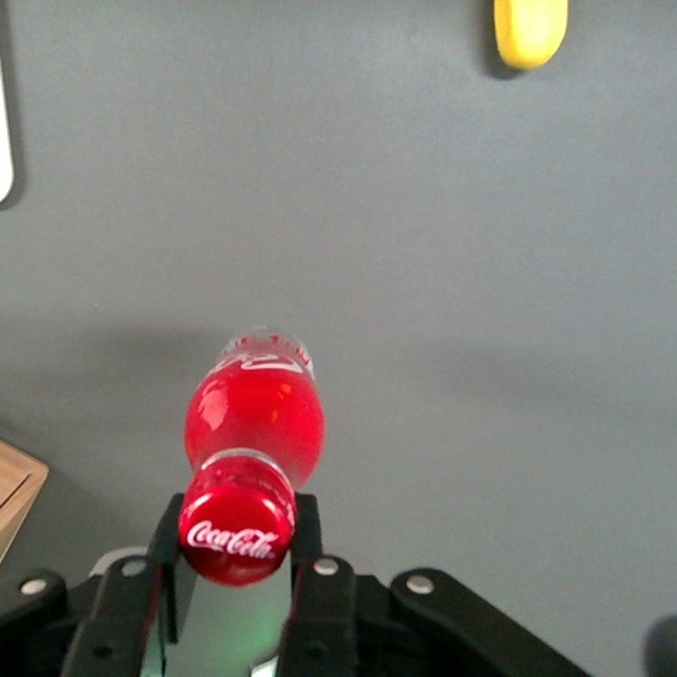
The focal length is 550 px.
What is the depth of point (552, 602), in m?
0.629
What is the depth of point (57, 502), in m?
0.604
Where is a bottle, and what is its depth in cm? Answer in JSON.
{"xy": [255, 426], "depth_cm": 16.5}
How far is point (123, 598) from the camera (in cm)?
10.1
